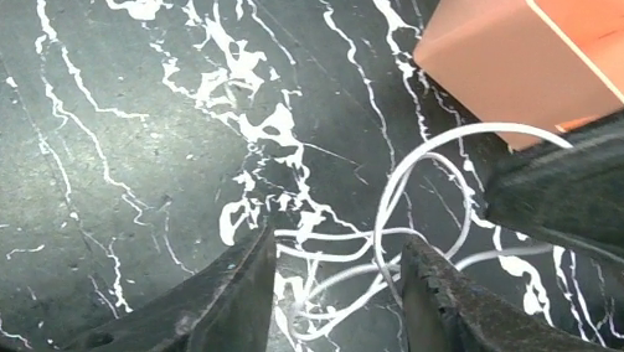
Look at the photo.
What's the camera depth reading for the spot at pixel column 526, row 9? 23.6 centimeters.
What's the camera depth reading for the spot at pixel column 345, row 286? 27.6 centimeters.
What's the camera depth reading for the spot at pixel column 413, row 189? 30.2 centimeters.
What's the camera depth reading for the spot at pixel column 236, row 191? 25.8 centimeters.
What's the camera depth reading for the spot at pixel column 231, row 44? 26.6 centimeters.
What's the camera depth reading for the spot at pixel column 447, row 269? 11.2 centimeters.
The spot at pixel column 221, row 89 — depth? 26.1 centimeters.
Estimate, in the real 3D scene, the distance from the spot at pixel column 231, row 44 to the spot at pixel column 413, row 189. 12.6 centimeters.
